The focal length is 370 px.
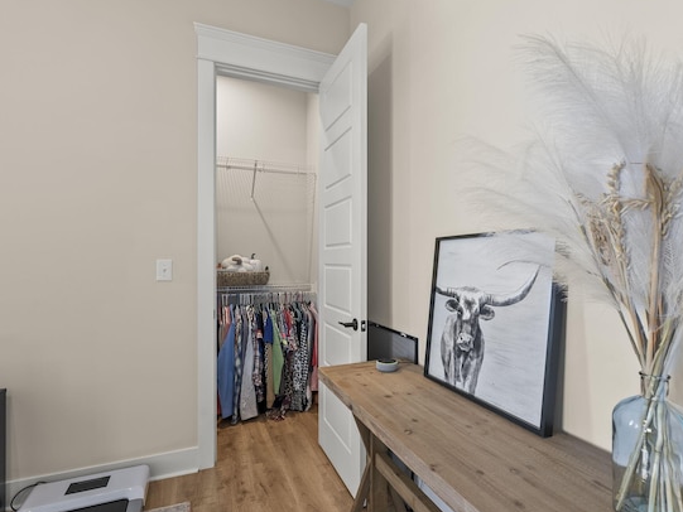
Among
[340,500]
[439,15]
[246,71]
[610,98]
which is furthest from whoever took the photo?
[246,71]

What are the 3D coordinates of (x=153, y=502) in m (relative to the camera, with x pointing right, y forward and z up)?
(-0.93, 1.88, -1.23)

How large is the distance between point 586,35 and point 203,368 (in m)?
2.22

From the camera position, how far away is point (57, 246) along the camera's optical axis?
1.93m

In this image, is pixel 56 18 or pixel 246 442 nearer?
pixel 56 18

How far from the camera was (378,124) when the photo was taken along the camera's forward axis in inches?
80.3

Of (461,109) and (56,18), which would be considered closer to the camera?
(461,109)

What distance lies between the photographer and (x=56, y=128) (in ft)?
6.35

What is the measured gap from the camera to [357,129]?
1.78m

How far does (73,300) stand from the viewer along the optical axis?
196 cm

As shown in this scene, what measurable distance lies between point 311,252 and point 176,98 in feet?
5.99

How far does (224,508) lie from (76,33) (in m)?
2.49

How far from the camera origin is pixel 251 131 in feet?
11.5

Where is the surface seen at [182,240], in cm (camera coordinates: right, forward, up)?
(-89, 213, 9)

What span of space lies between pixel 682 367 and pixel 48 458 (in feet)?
8.51

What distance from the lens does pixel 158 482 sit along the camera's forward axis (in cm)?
205

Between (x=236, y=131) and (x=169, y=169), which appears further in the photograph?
(x=236, y=131)

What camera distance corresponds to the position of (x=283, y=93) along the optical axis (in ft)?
11.9

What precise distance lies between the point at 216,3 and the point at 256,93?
135 centimetres

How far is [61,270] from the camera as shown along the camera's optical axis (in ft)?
6.36

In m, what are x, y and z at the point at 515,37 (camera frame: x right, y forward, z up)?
(0.55, 1.16, 0.69)

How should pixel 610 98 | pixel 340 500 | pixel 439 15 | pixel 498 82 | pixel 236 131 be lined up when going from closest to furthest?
1. pixel 610 98
2. pixel 498 82
3. pixel 439 15
4. pixel 340 500
5. pixel 236 131

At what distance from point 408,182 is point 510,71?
65 centimetres
